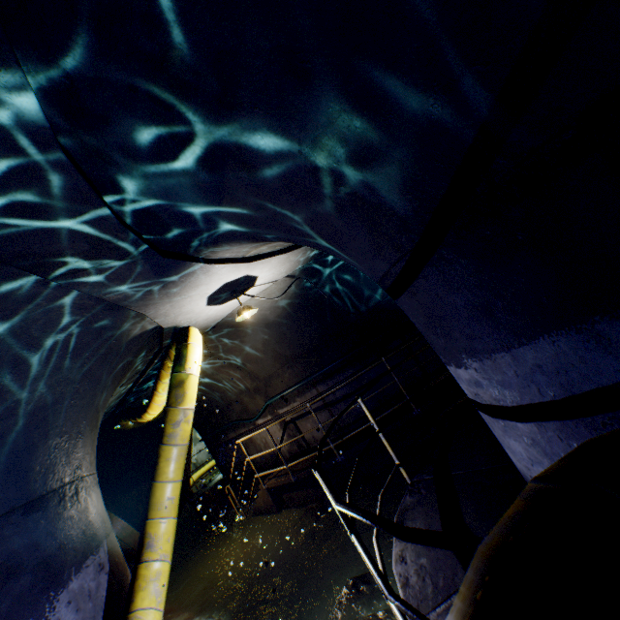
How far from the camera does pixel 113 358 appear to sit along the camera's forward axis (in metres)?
4.74

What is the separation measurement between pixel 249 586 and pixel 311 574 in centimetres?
135

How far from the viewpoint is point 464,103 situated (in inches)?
60.6

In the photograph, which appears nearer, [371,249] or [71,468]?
[371,249]

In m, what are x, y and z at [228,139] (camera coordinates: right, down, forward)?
(-0.53, -1.10, 2.01)

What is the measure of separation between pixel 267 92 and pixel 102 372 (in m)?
4.55

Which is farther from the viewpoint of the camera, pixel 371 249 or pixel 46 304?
pixel 46 304

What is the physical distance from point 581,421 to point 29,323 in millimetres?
4551

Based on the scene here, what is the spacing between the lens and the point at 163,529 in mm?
3971

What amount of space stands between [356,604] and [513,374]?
3.60 meters

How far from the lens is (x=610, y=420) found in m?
1.73

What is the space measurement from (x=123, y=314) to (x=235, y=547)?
692 centimetres

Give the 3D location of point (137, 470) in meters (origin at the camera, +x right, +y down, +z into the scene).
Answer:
(-7.88, 7.31, 14.13)

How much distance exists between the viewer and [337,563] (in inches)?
196

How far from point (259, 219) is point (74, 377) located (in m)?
3.24

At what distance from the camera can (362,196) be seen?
2084mm

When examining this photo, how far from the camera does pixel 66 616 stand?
312 centimetres

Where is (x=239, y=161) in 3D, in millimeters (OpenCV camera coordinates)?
(-488, -1033, 2154)

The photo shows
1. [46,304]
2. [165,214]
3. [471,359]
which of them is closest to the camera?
[471,359]

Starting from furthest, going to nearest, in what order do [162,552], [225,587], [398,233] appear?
[225,587], [162,552], [398,233]

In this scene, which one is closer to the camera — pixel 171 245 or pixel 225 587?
pixel 171 245

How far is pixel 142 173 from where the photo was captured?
228 cm

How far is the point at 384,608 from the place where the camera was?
346 cm
